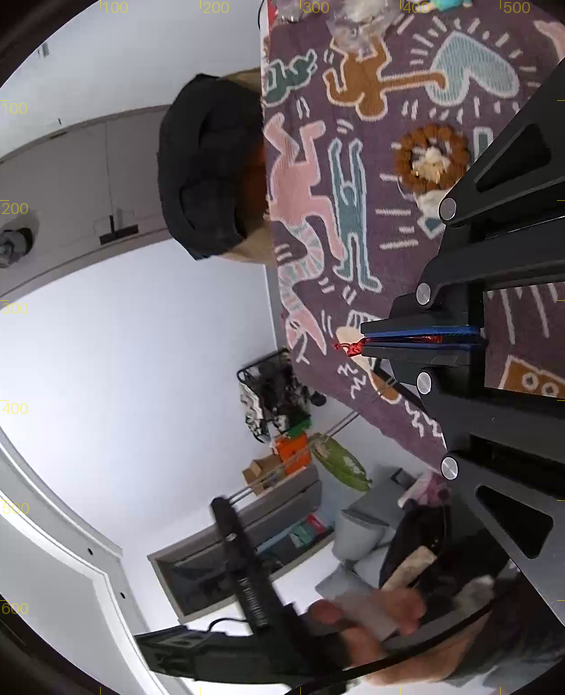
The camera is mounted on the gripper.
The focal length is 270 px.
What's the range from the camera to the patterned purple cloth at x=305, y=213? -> around 43 cm
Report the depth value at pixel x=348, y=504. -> around 244 cm
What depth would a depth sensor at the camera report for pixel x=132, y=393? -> around 161 cm
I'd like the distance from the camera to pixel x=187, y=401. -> around 187 cm
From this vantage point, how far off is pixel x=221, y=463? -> around 223 cm
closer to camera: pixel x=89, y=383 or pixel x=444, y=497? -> pixel x=444, y=497
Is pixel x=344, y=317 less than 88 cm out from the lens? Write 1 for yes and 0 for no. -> 1
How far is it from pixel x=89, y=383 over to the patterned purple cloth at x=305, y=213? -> around 167 cm
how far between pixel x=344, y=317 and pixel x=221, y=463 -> around 218 cm
